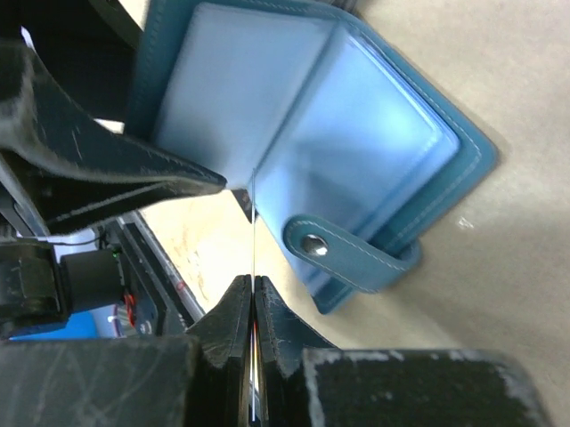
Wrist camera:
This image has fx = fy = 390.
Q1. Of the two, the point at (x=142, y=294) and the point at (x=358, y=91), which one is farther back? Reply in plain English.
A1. Of the two, the point at (x=142, y=294) and the point at (x=358, y=91), the farther is the point at (x=142, y=294).

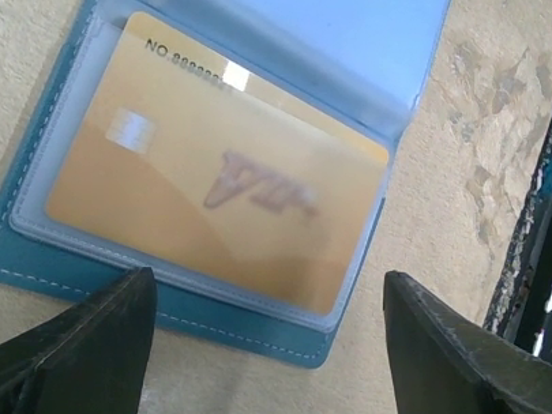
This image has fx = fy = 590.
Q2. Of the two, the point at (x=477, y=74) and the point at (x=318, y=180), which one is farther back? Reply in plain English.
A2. Of the two, the point at (x=477, y=74) and the point at (x=318, y=180), the farther is the point at (x=477, y=74).

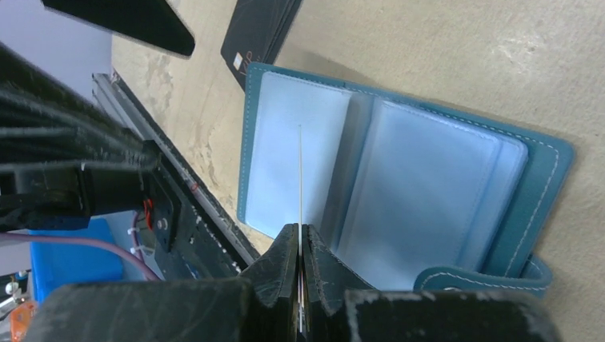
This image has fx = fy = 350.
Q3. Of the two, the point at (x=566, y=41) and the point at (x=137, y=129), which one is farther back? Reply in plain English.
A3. Of the two, the point at (x=566, y=41) and the point at (x=137, y=129), the farther is the point at (x=137, y=129).

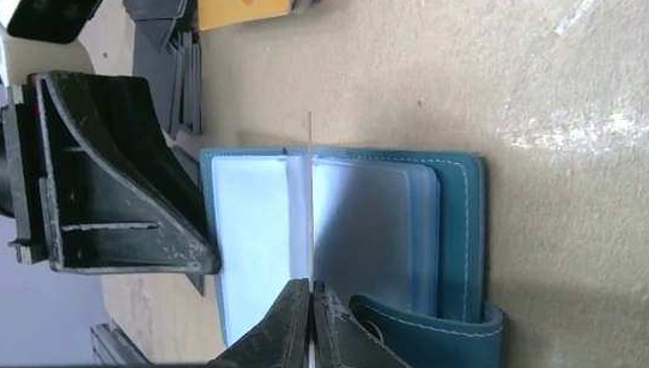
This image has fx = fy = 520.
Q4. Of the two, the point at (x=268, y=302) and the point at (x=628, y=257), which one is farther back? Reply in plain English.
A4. Of the two, the point at (x=268, y=302) and the point at (x=628, y=257), the farther is the point at (x=268, y=302).

